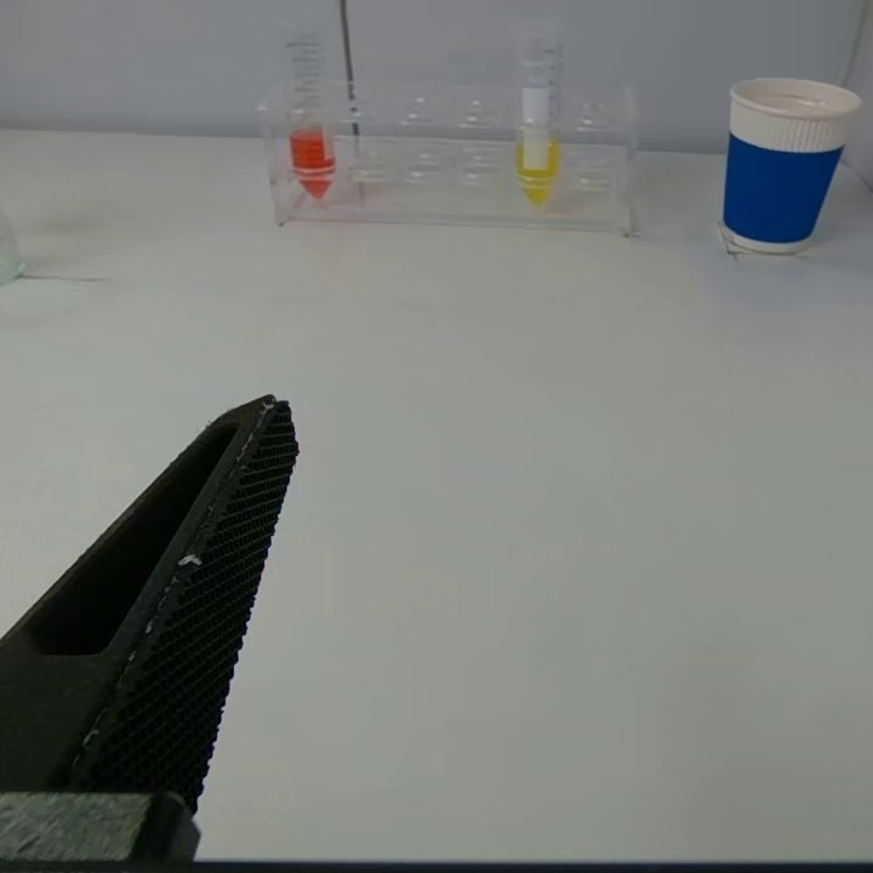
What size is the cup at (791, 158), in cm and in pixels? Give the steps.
Real span: about 11.1 cm
Edges: (785, 253), (797, 79)
Span in the image = sqrt((797 - 785)^2 + (253 - 79)^2) = 174 px
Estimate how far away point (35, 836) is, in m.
0.06
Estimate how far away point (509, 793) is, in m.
0.22
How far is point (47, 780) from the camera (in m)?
0.06
